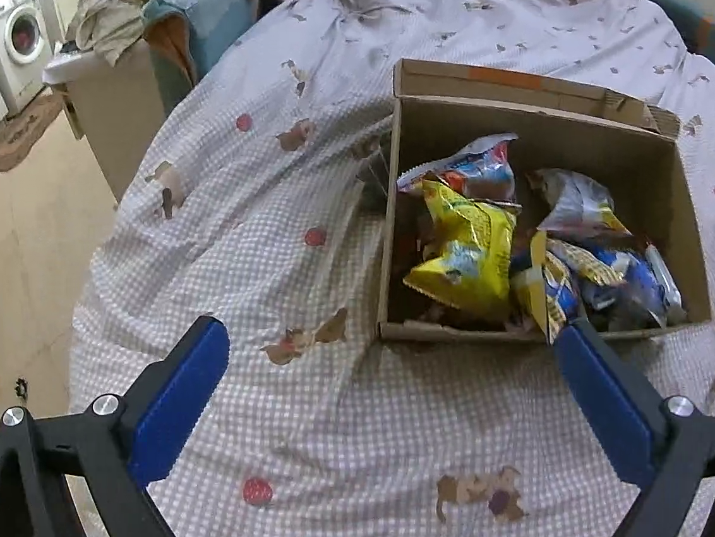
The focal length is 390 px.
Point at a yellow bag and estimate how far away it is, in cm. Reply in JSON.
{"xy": [468, 274], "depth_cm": 23.8}
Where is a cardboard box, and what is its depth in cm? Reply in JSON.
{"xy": [612, 136], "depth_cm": 32.1}
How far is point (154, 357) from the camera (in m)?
0.275
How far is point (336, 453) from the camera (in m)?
0.230
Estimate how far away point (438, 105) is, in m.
0.315
